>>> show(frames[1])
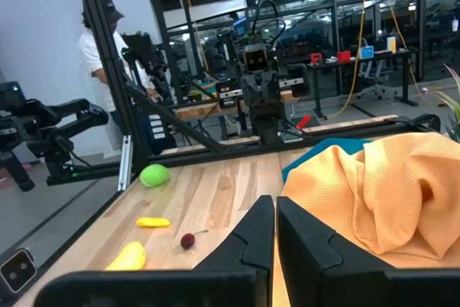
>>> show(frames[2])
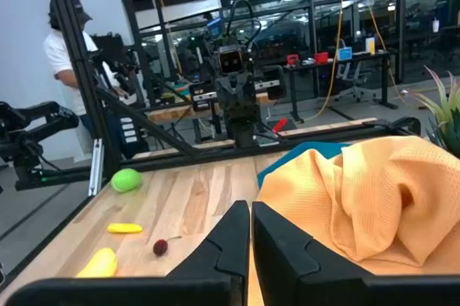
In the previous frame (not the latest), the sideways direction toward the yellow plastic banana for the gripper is left.
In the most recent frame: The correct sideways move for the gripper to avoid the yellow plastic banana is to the right.
